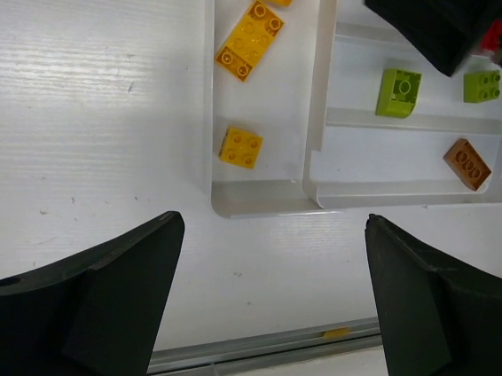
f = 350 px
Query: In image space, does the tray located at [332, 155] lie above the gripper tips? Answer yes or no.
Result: yes
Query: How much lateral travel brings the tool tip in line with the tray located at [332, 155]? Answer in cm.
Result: 5.5 cm to the right
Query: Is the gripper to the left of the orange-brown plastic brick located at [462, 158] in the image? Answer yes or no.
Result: yes
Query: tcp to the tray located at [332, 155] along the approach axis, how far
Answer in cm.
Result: 17.2 cm
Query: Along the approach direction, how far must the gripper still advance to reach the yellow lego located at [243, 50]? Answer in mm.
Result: 190 mm
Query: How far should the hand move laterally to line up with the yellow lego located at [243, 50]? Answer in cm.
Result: 3.0 cm to the left
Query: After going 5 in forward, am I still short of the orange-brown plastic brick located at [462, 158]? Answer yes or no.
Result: yes
